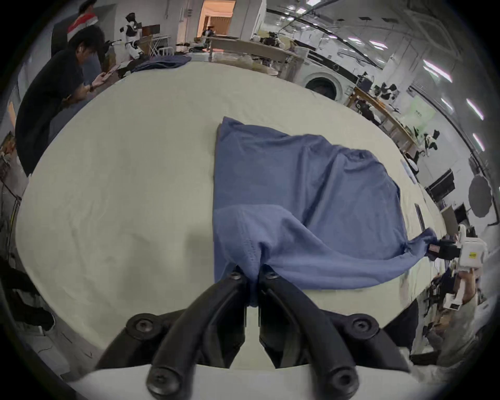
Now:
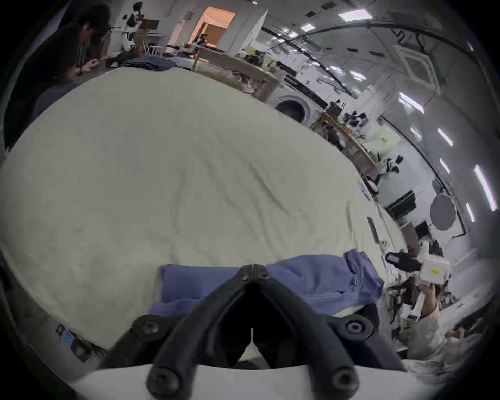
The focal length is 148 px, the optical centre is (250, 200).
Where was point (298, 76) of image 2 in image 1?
[319, 52]
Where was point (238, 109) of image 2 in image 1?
[269, 93]
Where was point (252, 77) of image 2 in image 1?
[273, 59]
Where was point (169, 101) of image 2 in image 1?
[192, 95]
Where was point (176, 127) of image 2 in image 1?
[205, 122]
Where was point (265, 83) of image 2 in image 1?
[288, 63]
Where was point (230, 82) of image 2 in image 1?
[252, 67]
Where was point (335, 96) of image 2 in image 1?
[360, 69]
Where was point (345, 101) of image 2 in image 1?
[373, 73]
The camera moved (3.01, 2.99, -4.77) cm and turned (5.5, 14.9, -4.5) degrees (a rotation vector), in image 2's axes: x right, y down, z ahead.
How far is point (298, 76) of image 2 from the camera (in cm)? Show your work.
Match in image 1: (319, 52)
Lens distortion: too large to triangulate
Depth by eye: about 524.5 cm
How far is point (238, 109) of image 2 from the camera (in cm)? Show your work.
Match in image 1: (269, 93)
Lens distortion: too large to triangulate
Depth by eye: about 59.0 cm
